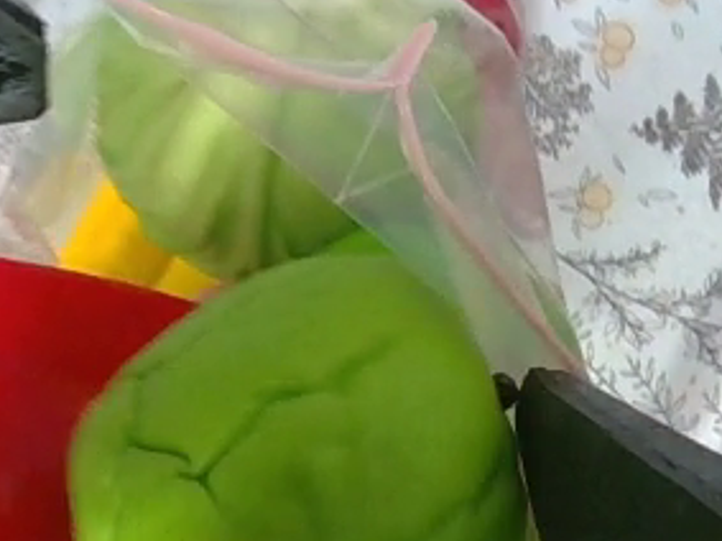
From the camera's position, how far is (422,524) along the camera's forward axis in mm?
137

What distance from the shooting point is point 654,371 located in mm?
405

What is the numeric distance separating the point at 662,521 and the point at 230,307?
0.067 m

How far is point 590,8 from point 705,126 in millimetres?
60

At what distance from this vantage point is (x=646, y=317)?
40.7 centimetres

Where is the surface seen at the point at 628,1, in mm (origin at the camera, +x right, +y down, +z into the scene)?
(97, -99, 421)

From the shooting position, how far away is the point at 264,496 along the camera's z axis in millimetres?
135

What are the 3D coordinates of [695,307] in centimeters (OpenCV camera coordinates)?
(11.5, 1.3, 40.6)

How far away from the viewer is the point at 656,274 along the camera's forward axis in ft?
1.341

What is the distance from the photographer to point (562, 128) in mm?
419

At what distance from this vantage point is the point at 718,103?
413 millimetres

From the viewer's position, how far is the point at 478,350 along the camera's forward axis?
0.503 feet

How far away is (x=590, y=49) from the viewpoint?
421 mm

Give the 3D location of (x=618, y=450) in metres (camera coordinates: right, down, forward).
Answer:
(0.026, 0.018, 0.118)
